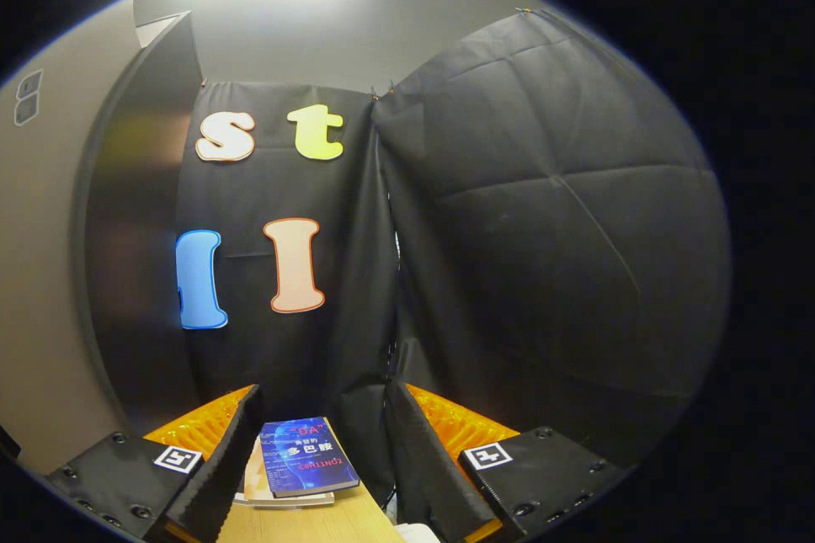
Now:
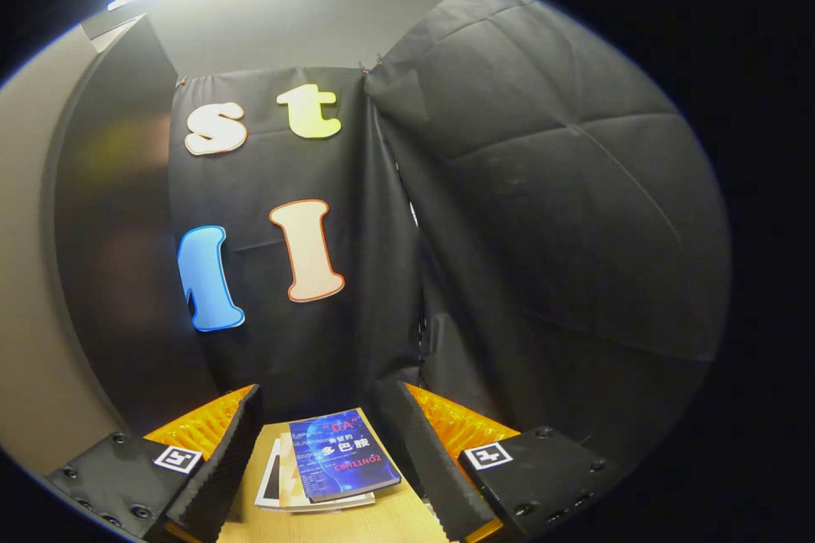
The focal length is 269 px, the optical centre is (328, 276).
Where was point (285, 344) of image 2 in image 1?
[261, 351]
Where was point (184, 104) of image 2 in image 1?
[201, 108]
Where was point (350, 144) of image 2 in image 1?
[349, 169]
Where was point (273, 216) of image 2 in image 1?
[266, 229]
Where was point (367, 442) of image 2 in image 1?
[330, 446]
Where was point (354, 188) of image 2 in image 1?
[346, 212]
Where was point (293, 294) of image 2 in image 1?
[275, 304]
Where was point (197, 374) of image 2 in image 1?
[179, 368]
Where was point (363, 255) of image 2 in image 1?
[345, 276]
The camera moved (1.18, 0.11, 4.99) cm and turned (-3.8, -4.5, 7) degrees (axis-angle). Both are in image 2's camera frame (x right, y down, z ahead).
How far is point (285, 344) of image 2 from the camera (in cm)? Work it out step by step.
Same point in image 1: (261, 351)
Lens distortion: too large to triangulate
Estimated depth ≈ 75.2 cm
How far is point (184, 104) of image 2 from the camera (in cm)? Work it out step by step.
Same point in image 1: (201, 108)
Lens distortion: too large to triangulate
Estimated depth ≈ 60.5 cm
